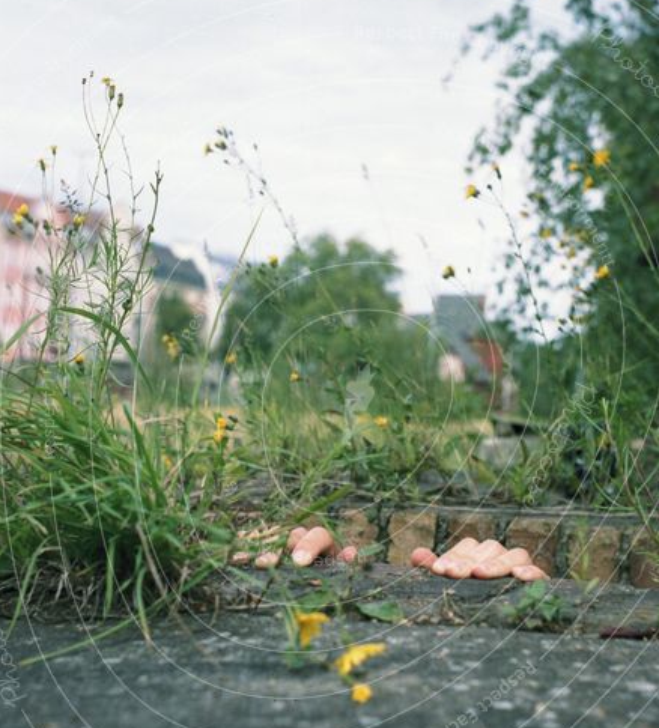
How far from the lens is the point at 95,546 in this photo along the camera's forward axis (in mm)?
1792

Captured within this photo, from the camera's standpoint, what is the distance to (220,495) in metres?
2.09

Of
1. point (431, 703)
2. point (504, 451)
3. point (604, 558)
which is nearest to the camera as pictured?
point (431, 703)

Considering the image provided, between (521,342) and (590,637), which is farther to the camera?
(521,342)

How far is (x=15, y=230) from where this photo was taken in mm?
2429

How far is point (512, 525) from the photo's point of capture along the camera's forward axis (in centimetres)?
254

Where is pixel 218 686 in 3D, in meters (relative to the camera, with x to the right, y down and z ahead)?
(-0.14, 0.42, 1.33)

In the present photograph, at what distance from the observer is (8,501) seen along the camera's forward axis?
182cm

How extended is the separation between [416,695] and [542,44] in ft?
18.9

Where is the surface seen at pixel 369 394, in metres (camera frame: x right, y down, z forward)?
(0.10, 0.08, 2.66)

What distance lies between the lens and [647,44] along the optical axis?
575 cm

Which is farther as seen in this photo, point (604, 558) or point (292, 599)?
point (604, 558)

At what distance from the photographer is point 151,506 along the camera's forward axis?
1772 mm

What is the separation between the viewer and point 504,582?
2.06m

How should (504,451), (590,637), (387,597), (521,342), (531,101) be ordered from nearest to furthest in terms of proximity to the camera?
(590,637) → (387,597) → (504,451) → (521,342) → (531,101)

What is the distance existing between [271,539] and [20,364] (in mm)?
646

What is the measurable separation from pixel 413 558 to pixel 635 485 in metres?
0.80

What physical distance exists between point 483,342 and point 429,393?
1013 mm

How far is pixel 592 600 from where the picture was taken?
187 centimetres

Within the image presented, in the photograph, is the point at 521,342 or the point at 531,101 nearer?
the point at 521,342

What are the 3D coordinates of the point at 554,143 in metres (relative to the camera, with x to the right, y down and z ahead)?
(1.11, -1.08, 5.24)

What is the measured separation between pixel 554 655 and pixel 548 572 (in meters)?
0.93

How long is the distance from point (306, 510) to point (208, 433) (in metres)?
0.53
